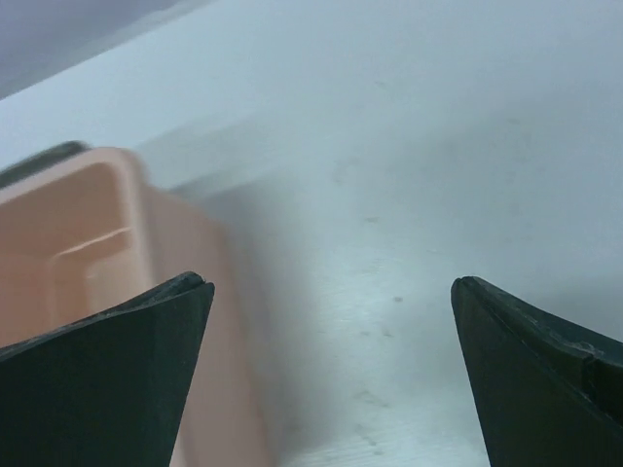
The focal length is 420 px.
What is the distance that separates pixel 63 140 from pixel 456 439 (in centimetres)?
52.3

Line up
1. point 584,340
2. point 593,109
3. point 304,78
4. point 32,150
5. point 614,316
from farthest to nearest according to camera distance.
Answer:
point 32,150
point 304,78
point 593,109
point 614,316
point 584,340

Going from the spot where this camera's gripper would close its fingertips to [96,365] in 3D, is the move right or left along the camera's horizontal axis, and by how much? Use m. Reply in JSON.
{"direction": "left", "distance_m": 0.048}

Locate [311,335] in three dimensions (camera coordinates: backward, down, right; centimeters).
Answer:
(-37.1, 8.9, 0.1)

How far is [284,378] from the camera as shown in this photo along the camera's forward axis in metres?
0.373

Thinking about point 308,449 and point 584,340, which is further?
point 308,449

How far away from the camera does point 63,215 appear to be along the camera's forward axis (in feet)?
1.175

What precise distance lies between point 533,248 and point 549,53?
0.166 meters

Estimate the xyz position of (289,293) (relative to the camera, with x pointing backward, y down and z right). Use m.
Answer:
(-0.384, 0.054, -0.019)

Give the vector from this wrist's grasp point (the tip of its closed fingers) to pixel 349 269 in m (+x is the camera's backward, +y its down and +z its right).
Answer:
(-0.219, 0.014, 0.028)

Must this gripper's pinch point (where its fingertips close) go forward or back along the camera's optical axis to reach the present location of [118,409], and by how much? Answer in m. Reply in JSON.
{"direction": "back", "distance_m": 0.057}

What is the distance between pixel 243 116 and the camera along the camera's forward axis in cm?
43.2

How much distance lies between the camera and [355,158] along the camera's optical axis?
1.258ft

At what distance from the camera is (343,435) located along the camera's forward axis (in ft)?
1.143

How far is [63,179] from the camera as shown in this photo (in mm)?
308

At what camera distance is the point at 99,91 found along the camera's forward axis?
1.661ft

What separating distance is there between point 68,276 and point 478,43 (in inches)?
17.81

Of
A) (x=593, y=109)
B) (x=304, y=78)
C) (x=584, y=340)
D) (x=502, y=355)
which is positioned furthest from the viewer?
(x=304, y=78)

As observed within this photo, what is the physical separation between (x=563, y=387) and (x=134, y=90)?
51.6 cm

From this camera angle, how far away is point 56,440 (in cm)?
7.3

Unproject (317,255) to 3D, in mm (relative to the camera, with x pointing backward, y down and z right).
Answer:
(-381, 20, 6)

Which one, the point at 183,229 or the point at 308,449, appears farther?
the point at 308,449

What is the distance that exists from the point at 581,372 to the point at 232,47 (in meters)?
0.460

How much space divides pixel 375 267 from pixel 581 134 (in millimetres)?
197

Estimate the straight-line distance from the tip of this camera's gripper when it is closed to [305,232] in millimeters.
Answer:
241

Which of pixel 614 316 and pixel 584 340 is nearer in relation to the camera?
pixel 584 340

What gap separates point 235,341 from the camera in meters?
0.368
